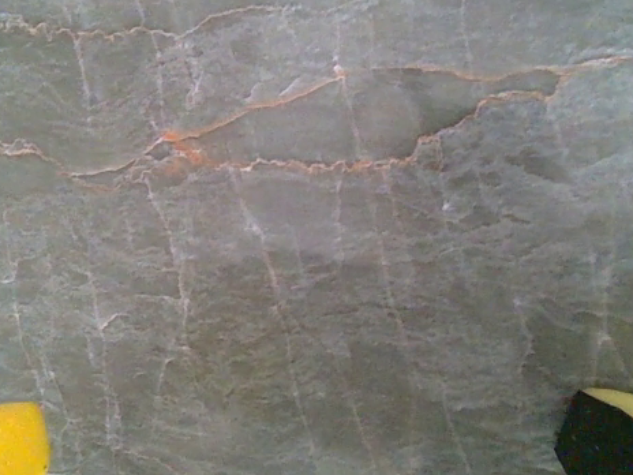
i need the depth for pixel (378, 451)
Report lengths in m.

roughly 0.105 m

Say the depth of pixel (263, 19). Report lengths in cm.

roughly 10.0 cm

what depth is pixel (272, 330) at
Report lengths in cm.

roughly 10.7 cm

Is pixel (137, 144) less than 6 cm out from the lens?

no

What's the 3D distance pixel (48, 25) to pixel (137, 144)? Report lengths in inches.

roughly 1.3 in

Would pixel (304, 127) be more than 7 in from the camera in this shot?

no

